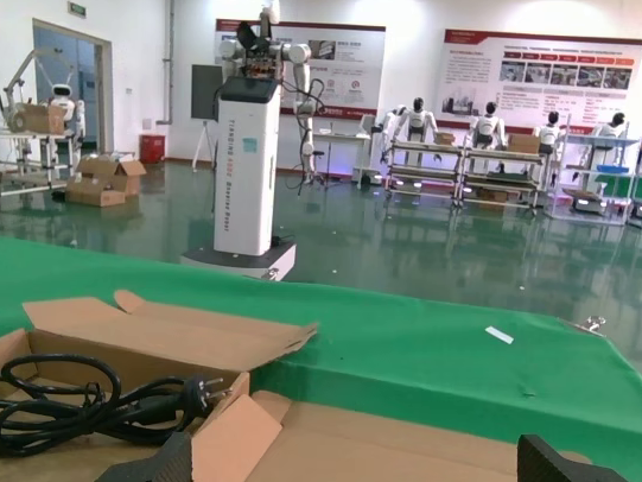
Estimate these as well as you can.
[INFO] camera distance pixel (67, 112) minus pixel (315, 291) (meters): 4.06
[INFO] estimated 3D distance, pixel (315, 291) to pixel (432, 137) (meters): 5.59
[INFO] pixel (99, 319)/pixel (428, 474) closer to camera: pixel (428, 474)
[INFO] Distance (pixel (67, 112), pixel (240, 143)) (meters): 3.33
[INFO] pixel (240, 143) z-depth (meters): 2.50
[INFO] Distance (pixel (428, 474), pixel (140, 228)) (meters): 4.01
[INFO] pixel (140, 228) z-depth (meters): 4.02
